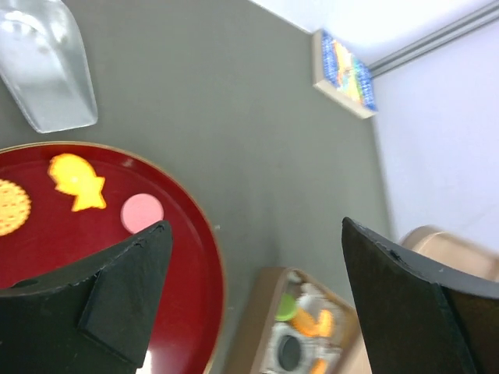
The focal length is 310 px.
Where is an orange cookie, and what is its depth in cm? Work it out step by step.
Position in the image: (14, 199)
Edges: (15, 184), (15, 230)
Apparent size = 230 - 184 = 46 px
Physical size ≈ 4.0 cm
Depth = focal length * physical size / apparent size = 310 * 4.0 / 46 = 27.0 cm
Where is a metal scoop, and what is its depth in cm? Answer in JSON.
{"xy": [44, 66], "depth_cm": 30.2}
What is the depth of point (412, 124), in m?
0.753
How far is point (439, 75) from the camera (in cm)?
71.0
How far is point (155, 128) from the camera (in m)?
0.376
